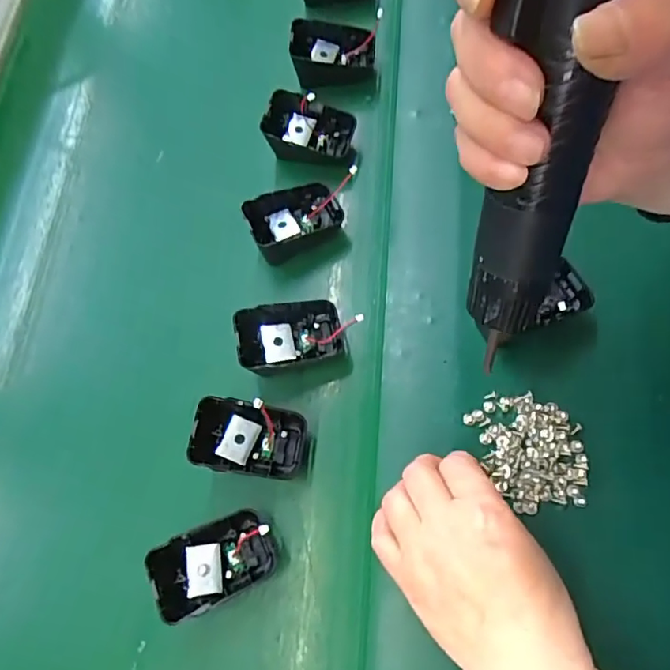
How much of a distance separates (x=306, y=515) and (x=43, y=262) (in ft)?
1.009

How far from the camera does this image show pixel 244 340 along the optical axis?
1.155 ft

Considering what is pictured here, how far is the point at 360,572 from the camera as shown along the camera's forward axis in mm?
332

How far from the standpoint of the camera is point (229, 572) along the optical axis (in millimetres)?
329

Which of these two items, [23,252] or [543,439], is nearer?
[543,439]

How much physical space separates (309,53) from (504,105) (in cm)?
32.7

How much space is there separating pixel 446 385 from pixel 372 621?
0.149 m

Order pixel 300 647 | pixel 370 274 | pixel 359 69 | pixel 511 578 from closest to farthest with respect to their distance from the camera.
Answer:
pixel 511 578 → pixel 300 647 → pixel 370 274 → pixel 359 69

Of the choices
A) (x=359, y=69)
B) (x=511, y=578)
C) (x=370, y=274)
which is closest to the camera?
(x=511, y=578)

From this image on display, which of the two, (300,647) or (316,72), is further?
(316,72)

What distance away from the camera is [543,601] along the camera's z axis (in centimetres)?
23.7

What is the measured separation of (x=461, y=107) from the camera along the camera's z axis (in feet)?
0.615

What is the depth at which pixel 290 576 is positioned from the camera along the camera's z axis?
33.3 cm

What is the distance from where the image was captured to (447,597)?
258mm

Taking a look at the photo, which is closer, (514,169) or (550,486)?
(514,169)

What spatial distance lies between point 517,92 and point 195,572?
299mm

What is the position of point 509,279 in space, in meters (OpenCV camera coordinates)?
(0.072, -0.023, 0.222)

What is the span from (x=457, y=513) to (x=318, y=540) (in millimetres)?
108

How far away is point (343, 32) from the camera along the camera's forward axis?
0.439 m

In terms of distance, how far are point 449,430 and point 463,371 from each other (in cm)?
3.9

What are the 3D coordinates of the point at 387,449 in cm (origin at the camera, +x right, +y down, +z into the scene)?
(3.4, 7.5, 35.4)

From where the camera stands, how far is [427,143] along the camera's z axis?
1.387 feet

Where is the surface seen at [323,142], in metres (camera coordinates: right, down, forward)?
(-0.009, -0.150, 0.421)
